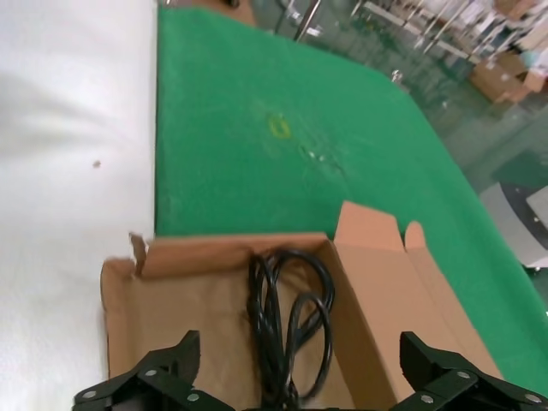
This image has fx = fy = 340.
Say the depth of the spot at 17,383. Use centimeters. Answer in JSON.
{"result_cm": 21.7}

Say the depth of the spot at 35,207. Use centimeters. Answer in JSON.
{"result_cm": 28.8}

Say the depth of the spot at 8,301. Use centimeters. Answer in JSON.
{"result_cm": 24.1}

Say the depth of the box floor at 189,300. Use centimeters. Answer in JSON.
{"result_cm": 28.9}

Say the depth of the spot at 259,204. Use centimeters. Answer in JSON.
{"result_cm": 39.6}

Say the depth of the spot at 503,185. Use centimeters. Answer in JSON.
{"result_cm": 201.8}

